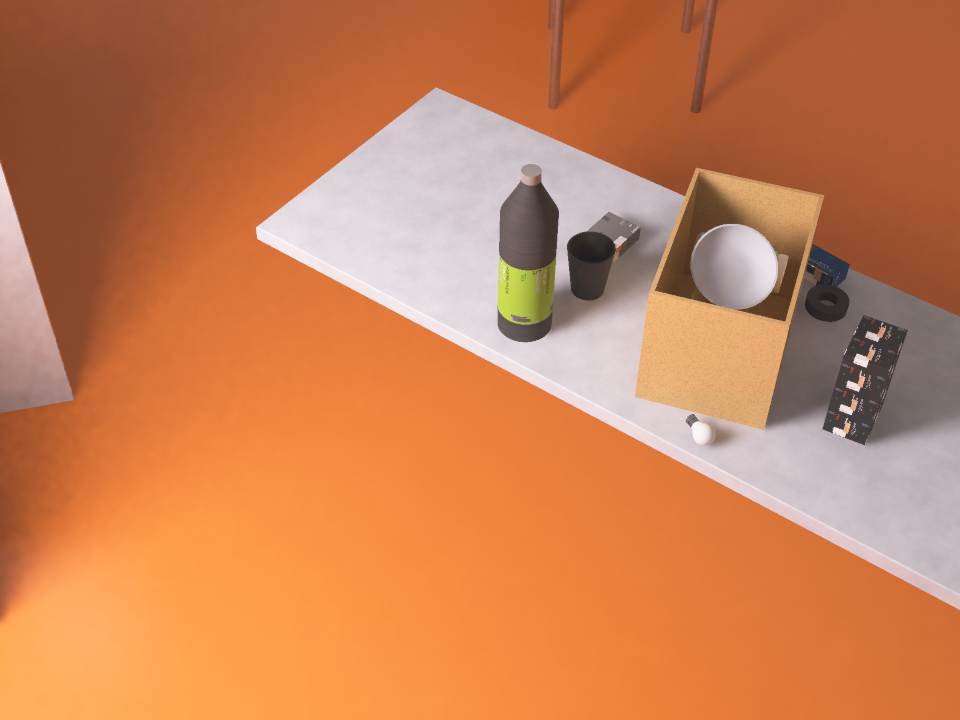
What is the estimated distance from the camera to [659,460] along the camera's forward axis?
9.177 feet

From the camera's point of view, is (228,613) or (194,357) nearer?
(228,613)

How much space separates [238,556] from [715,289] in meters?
1.114

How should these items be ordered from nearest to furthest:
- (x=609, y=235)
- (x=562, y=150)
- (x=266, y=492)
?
(x=609, y=235) < (x=562, y=150) < (x=266, y=492)

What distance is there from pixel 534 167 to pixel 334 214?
52.2cm

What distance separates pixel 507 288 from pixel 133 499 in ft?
3.401

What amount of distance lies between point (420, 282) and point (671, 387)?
1.552ft

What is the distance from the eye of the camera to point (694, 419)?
2.022m

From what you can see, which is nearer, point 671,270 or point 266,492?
point 671,270

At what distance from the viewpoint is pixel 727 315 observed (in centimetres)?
190.7

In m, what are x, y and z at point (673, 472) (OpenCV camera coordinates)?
(0.394, 0.229, 2.776)

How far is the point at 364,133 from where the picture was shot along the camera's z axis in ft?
11.643

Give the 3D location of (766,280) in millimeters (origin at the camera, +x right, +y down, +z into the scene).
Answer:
(429, -119, 2037)

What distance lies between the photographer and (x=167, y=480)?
2.751 m

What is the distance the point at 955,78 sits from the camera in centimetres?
374.2

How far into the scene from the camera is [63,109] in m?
3.610

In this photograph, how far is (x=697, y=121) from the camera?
3.596 meters

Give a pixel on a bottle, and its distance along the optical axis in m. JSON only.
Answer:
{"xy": [527, 259], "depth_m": 2.036}
